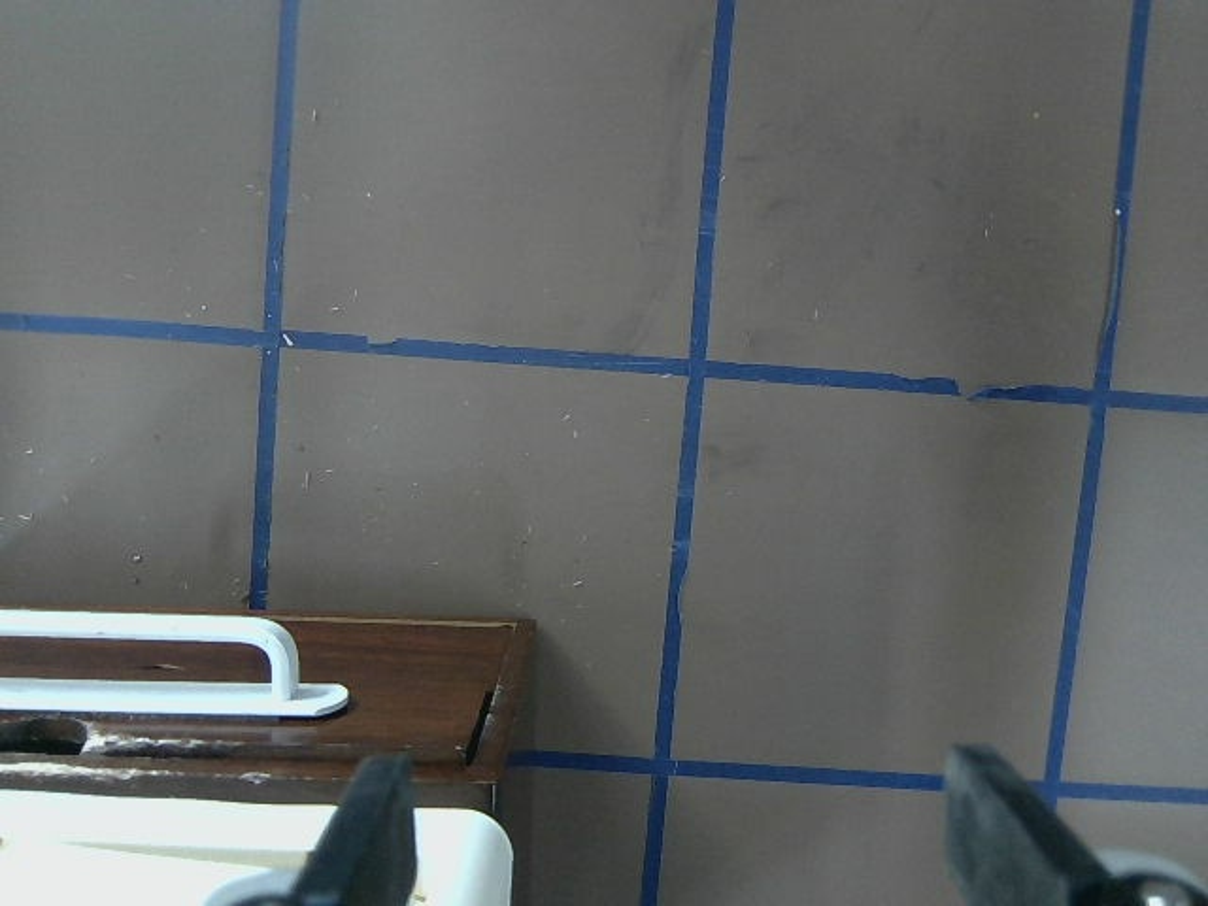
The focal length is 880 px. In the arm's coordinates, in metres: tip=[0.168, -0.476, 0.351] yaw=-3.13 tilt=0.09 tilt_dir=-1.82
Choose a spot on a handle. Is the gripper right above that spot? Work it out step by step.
Handle: at (291, 699)
Where the gripper would land: (621, 545)
Error right in the picture ~ -0.149 m
Error up in the picture ~ -0.049 m
Picture right, in the arm's axes = (cos(yaw), sin(yaw)) = (cos(-3.13), sin(-3.13)) = (-1.000, -0.012)
Picture up, in the arm's axes = (-sin(yaw), cos(yaw)) = (0.012, -1.000)
Move = error right * picture right + error up * picture up = -0.149 * (-1.000, -0.012) + (-0.049) * (0.012, -1.000) = (0.148, 0.051) m
New position = tip + move = (0.168, -0.476) + (0.148, 0.051) = (0.316, -0.425) m
Distance to move = sqrt(0.148**2 + 0.051**2) = 0.157 m
Lined up (within 0.02 m)? 0.157 >= 0.02, so no
